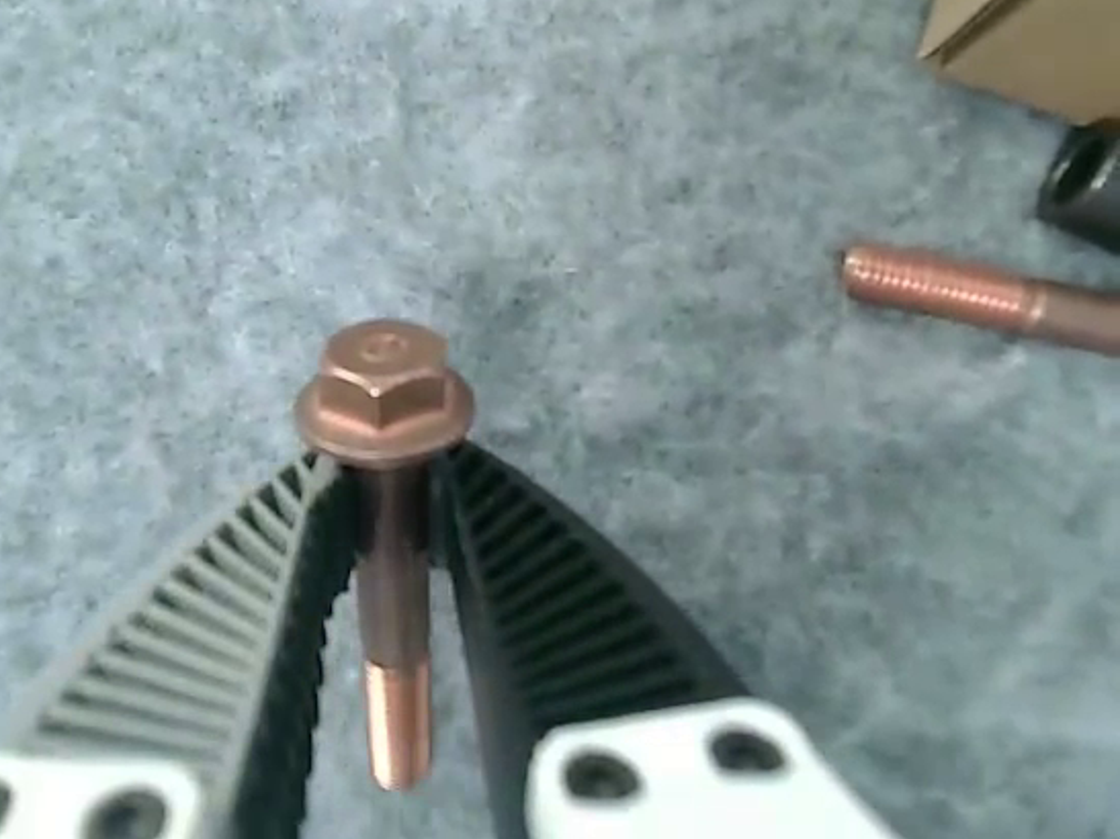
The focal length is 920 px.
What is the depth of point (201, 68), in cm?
17.0
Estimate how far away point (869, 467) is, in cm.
16.5
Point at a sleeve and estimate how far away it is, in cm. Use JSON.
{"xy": [1082, 187], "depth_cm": 15.8}
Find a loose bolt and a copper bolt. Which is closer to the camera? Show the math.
Loose bolt: at (977, 295), depth: about 16.2 cm
Copper bolt: at (388, 404), depth: about 11.5 cm
Depths: 11.5 < 16.2
Closer: copper bolt
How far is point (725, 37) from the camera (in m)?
0.172
